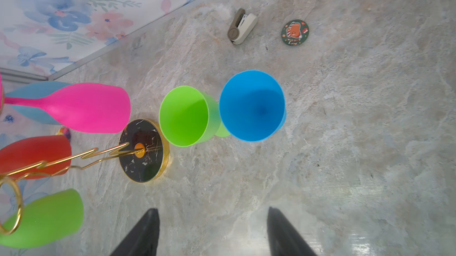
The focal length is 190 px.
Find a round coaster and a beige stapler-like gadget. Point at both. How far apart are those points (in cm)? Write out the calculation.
Round coaster: at (295, 32), depth ≈ 36.4 cm
Beige stapler-like gadget: at (244, 22), depth ≈ 38.8 cm
Gap across the image ≈ 9.8 cm
Depth gap = 38.8 - 36.4 = 2.4 cm
Straight-line distance = √(gap across the image² + depth gap²) = √(9.8² + 2.4²) = 10.1 cm
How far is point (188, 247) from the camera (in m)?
0.437
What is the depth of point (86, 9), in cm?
45.8
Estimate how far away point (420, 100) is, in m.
0.293
